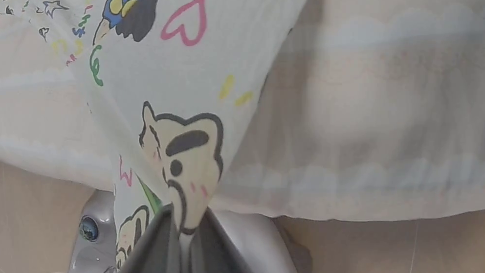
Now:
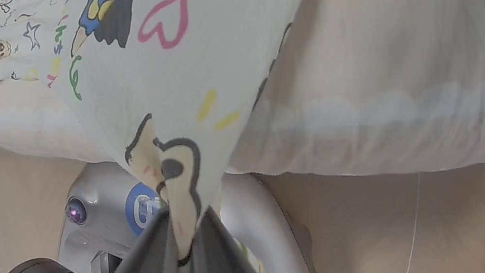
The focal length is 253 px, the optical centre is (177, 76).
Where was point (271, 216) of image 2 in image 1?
[271, 240]
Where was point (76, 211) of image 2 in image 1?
[88, 229]
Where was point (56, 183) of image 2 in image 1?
[69, 198]
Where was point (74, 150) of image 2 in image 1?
[91, 183]
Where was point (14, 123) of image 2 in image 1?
[36, 154]
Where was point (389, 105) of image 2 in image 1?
[360, 174]
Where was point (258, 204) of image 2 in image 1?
[259, 228]
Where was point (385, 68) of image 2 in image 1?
[359, 143]
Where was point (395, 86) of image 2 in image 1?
[366, 159]
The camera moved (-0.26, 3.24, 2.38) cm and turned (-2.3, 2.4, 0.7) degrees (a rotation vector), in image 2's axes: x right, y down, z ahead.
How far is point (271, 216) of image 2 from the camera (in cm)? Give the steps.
Same point in image 1: (271, 240)
Lens distortion: too large to triangulate
Depth by eye ≈ 30.1 cm
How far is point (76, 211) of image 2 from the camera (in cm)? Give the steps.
Same point in image 1: (88, 229)
Lens distortion: too large to triangulate
Depth by eye ≈ 37.0 cm
